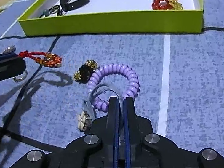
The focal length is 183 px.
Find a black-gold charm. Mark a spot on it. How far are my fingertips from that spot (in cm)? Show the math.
Where the fingertips would meet: at (120, 107), depth ~ 12.9 cm
Black-gold charm: at (85, 74), depth ~ 18.8 cm
Forward = object depth - fingertip depth = 18.8 - 12.9 = 5.9 cm
Right of the fingertips ~ -3.6 cm
Down from the fingertips ~ -1.9 cm
Straight-line distance = sqrt(forward**2 + right**2 + down**2) = sqrt(5.9**2 + (-3.6)**2 + (-1.9)**2) = 7.2 cm
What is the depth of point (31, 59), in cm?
23.5
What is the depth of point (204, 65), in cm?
17.3
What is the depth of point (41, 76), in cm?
20.5
